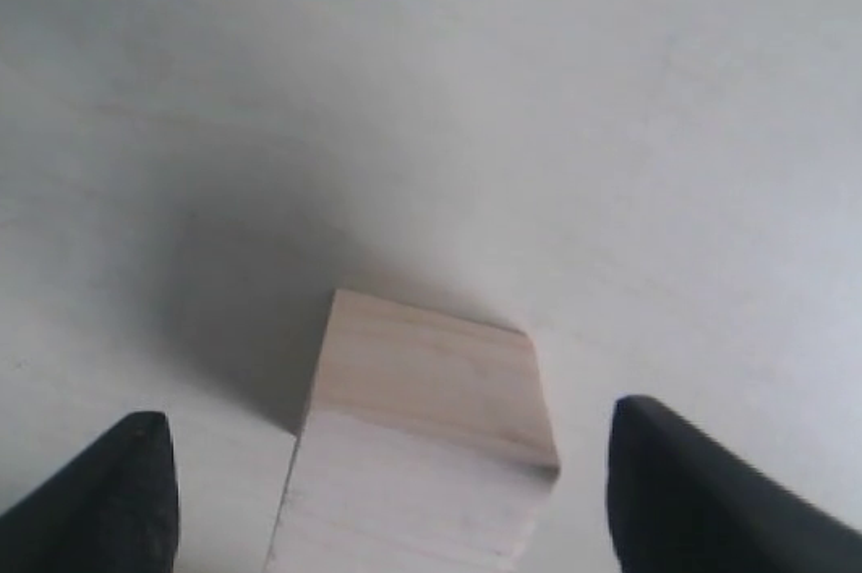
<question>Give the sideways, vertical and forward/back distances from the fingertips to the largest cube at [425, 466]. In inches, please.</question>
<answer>0.2 in right / 0.1 in down / 0.1 in forward.</answer>
